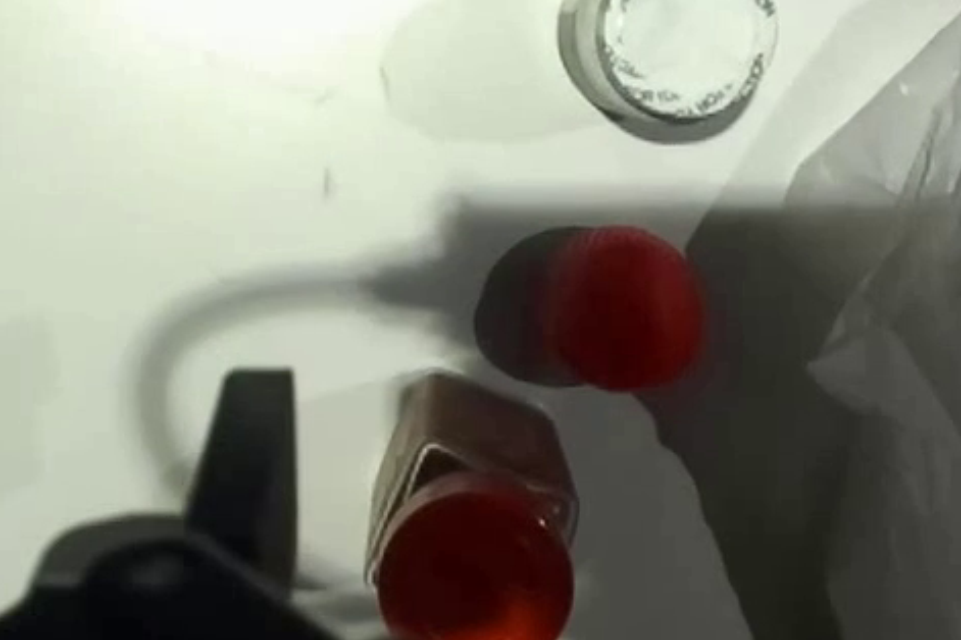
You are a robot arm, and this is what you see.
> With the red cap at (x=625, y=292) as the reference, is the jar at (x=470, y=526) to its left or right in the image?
Left.
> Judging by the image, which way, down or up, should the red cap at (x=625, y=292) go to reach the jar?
Down.
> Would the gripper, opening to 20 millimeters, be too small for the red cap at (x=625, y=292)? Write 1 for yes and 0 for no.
1
